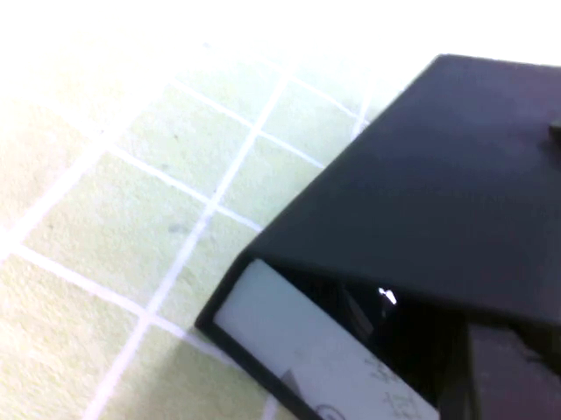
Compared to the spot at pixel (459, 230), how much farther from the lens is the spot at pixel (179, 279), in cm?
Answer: ~3.8 cm.
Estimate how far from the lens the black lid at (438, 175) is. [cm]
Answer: ~13.5 cm.
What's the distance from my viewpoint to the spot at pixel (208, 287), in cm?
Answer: ~15.5 cm.
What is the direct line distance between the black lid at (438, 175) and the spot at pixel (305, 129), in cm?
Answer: ~9.7 cm.
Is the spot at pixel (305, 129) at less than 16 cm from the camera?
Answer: Nope.
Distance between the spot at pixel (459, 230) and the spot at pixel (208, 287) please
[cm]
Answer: ~7.4 cm.
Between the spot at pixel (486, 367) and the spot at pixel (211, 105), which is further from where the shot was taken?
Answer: The spot at pixel (211, 105).
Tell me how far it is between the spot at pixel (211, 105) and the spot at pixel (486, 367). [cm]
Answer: ~15.7 cm.
